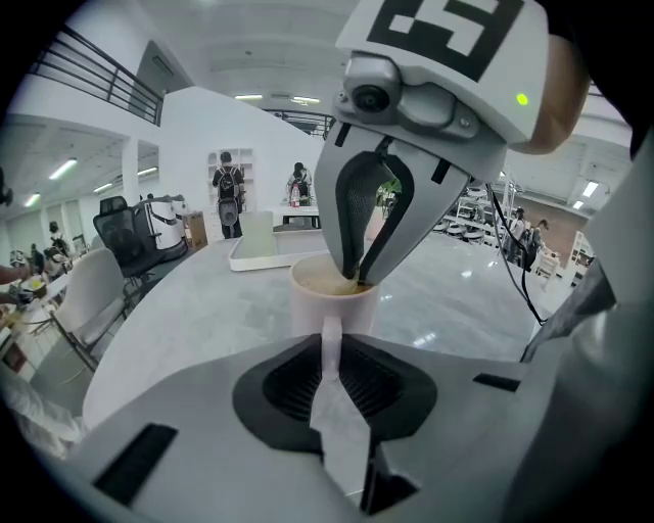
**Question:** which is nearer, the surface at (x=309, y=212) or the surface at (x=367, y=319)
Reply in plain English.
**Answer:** the surface at (x=367, y=319)

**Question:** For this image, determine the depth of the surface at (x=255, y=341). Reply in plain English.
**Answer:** Somewhere near 16.4 centimetres.

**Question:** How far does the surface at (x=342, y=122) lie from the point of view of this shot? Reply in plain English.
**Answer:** Roughly 8.3 centimetres.

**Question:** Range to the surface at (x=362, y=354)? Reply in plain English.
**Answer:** I'd estimate 7.8 centimetres.

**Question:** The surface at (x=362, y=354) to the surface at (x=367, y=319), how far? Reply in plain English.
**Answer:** roughly 5.3 centimetres

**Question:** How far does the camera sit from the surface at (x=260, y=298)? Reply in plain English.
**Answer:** 24.0 centimetres.

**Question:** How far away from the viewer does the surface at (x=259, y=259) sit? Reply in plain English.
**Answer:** I'd say 31.8 centimetres.

